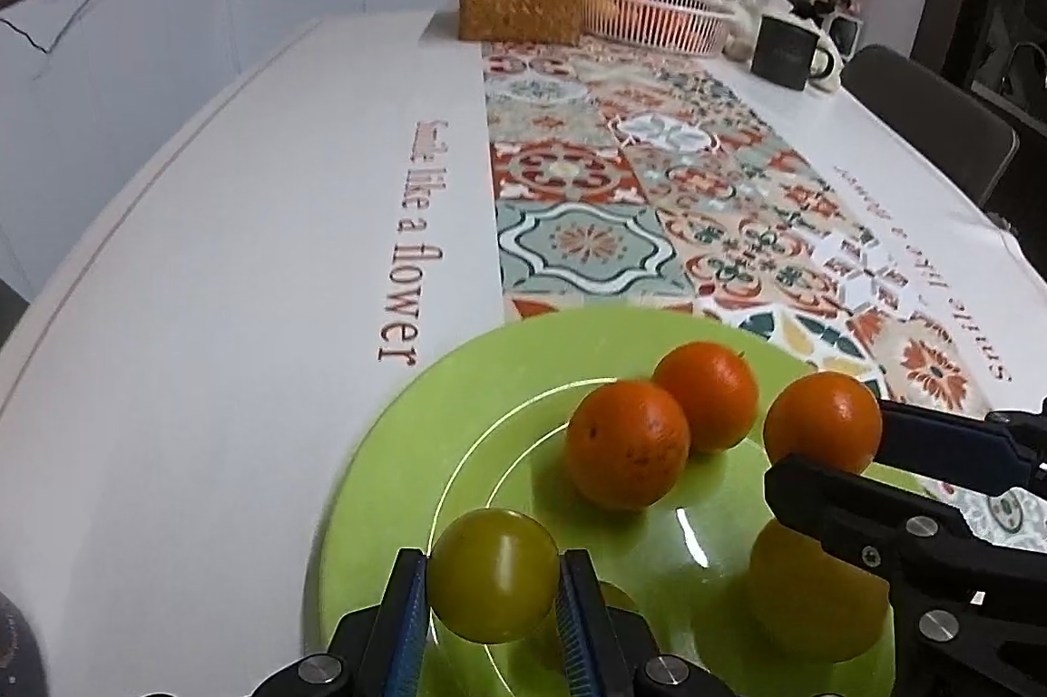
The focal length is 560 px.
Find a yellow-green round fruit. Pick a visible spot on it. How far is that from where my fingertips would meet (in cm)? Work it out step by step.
Where the fingertips would meet: pixel (491, 570), depth ≈ 13.1 cm
Yellow-green round fruit: pixel (492, 575), depth ≈ 10.4 cm
Ahead = object depth − fingertip depth = 10.4 − 13.1 = -2.7 cm
Right of the fingertips ≈ 0.0 cm
Down from the fingertips ≈ -0.6 cm
Total distance = √(ahead² + right² + down²) = √((-2.7)² + 0.0² + (-0.6)²) = 2.8 cm
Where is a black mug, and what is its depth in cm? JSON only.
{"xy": [785, 50], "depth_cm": 55.5}
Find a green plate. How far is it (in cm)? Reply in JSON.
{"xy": [390, 462], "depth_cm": 17.7}
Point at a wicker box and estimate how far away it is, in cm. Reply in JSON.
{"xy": [519, 2], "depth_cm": 54.9}
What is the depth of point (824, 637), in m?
0.127
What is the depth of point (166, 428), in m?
0.208
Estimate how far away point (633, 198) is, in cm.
33.1
